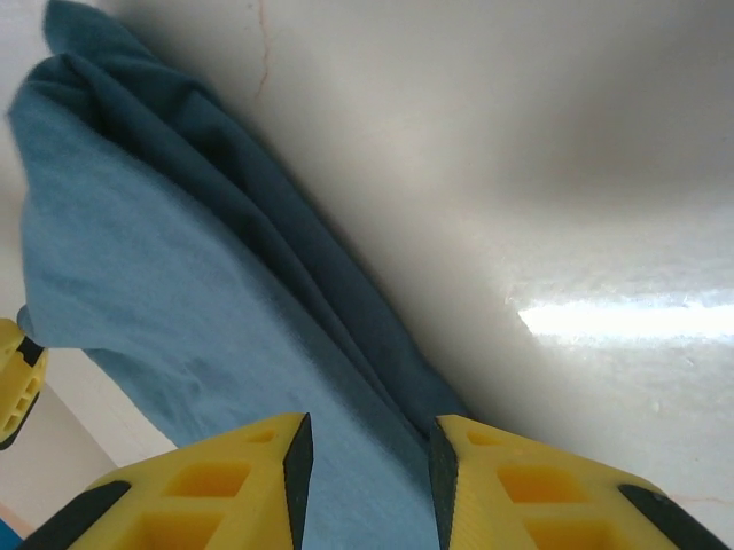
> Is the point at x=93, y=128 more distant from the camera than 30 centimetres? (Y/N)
N.
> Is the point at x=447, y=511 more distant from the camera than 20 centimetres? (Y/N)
N.
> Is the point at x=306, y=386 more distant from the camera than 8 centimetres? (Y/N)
Y.
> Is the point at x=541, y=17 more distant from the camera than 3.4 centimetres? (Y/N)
Y.
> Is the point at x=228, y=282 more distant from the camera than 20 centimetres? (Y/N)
N.
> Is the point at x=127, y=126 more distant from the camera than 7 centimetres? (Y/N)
Y.
